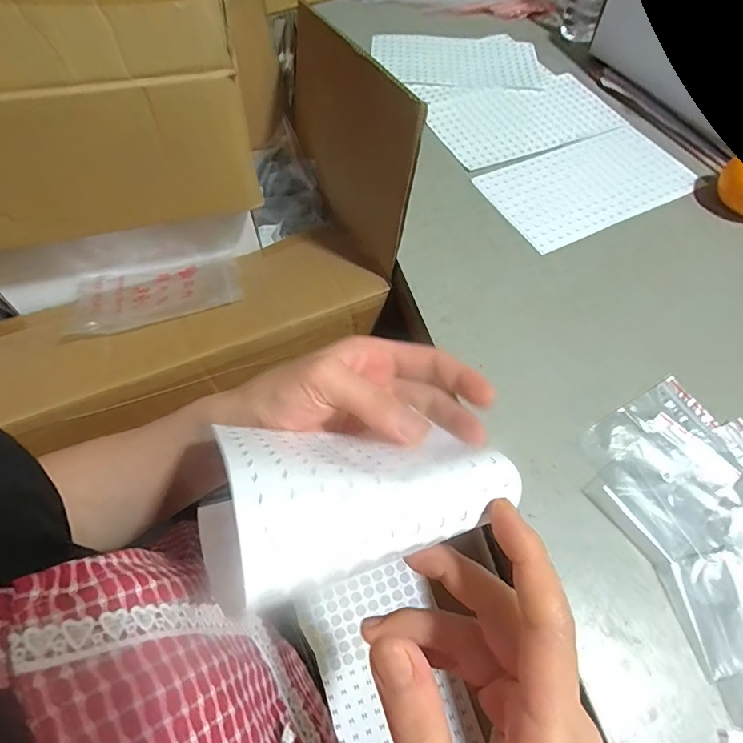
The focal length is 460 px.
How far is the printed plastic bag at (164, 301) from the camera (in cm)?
50.6
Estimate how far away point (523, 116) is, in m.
0.563
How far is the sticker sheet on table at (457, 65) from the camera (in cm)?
62.0
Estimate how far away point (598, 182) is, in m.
0.507
